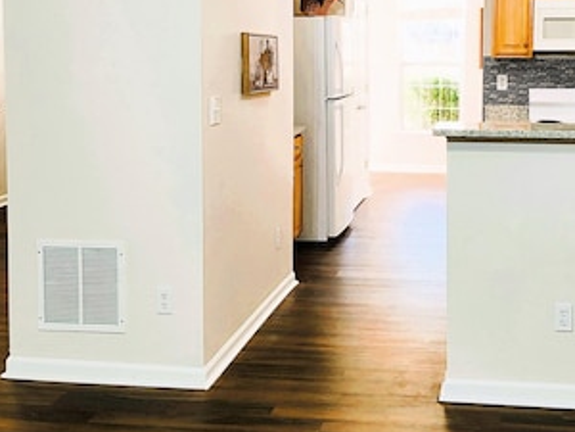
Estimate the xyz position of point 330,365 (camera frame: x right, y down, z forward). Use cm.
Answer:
(20, 67, 437)

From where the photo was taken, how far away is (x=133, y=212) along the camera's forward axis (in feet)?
13.5

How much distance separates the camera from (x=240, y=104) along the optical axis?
4.57 metres

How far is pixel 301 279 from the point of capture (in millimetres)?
6008

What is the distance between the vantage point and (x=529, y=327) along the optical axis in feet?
12.5

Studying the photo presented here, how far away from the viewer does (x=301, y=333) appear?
4.87 metres

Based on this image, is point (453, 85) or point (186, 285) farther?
point (453, 85)

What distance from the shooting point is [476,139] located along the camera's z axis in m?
3.72

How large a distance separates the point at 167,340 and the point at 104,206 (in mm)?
635

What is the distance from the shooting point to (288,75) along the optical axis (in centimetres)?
564

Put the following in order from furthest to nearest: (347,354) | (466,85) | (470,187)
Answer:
(466,85) → (347,354) → (470,187)

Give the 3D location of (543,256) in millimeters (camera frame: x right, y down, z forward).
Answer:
(1022, 161, 3740)

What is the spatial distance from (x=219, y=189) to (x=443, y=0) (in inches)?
279

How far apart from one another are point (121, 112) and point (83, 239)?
1.89ft

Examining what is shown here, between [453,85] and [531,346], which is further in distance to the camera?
[453,85]

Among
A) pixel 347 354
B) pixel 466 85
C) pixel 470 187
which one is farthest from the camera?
pixel 466 85

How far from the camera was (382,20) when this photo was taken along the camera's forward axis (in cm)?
1089

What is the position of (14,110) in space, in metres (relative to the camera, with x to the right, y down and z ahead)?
(-1.17, -0.46, 4.12)

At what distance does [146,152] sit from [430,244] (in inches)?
135

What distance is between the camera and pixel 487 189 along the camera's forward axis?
3.75m

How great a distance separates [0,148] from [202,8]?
204 inches

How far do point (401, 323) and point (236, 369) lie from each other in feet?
3.48

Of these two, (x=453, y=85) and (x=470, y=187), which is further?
(x=453, y=85)
